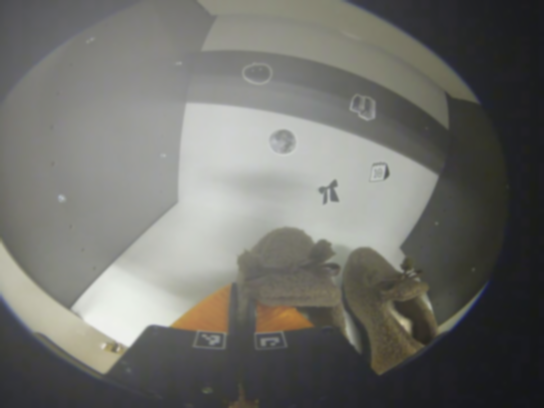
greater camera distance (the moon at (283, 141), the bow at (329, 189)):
The bow
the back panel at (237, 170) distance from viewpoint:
26.3 cm
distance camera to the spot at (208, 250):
20.7 cm
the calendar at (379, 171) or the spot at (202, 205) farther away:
The spot at (202, 205)
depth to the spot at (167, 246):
18.9 cm
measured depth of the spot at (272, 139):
23.5 cm
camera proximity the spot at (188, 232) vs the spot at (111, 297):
The spot at (111, 297)
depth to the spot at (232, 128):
22.4 cm
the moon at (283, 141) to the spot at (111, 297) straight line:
29.1 cm
